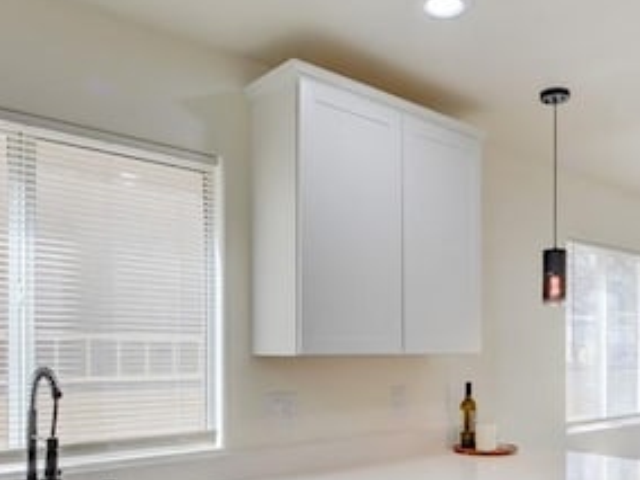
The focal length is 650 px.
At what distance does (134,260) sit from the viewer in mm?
2272

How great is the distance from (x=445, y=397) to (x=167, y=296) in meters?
1.37

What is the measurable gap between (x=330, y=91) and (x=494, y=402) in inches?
69.6

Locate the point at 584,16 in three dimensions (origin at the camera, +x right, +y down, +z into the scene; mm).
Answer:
(860, -713, 2077)

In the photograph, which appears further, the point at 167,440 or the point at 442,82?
the point at 442,82

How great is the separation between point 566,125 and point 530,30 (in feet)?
3.13

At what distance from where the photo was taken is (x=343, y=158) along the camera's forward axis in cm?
234

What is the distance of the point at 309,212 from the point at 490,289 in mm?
1360

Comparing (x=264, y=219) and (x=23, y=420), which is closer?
(x=23, y=420)

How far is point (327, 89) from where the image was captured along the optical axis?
2329mm

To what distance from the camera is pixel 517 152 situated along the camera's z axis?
339 cm

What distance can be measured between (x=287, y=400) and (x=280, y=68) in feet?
3.88

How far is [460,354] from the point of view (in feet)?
9.24

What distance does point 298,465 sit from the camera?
2.41 metres

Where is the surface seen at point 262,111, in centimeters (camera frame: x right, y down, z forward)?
(-19, -45, 247)

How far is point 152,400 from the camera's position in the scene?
224 centimetres

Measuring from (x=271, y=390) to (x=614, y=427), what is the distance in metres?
2.52

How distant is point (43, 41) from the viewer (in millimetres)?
2186

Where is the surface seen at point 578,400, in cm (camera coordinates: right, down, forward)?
(156, 96, 362)

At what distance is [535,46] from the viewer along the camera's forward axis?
229 centimetres

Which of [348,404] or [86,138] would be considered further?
[348,404]
